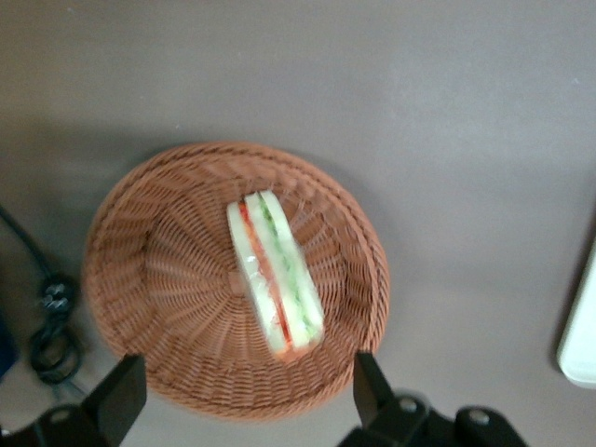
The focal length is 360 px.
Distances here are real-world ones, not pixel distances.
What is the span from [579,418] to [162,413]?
50.5 centimetres

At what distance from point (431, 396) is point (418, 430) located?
1.254 feet

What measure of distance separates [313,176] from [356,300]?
0.136 metres

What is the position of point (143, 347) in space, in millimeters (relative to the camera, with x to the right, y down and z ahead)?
(-168, 128, 385)

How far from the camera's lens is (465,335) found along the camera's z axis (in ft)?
1.321

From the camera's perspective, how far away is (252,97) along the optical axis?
0.344m

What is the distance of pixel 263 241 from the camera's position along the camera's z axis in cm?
31.2

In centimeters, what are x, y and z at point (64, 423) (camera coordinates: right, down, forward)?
(-6.6, 5.5, 10.1)

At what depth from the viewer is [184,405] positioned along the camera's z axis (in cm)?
38.4

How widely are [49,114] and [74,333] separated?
0.826ft

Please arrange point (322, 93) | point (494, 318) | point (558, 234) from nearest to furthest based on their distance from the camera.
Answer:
point (322, 93) < point (558, 234) < point (494, 318)

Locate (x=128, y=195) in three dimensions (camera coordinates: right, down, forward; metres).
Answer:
(-0.154, -0.030, 0.321)

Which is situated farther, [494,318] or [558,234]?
[494,318]

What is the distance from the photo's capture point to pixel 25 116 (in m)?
0.360

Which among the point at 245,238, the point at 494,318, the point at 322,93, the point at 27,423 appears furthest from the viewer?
the point at 27,423

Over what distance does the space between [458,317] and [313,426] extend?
22.5cm

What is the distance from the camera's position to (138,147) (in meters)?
0.363

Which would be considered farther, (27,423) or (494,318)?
(27,423)

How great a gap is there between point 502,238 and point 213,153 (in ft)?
0.976

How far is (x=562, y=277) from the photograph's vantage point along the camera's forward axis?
1.237ft

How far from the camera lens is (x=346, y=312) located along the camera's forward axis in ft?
1.230

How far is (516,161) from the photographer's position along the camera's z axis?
0.347m
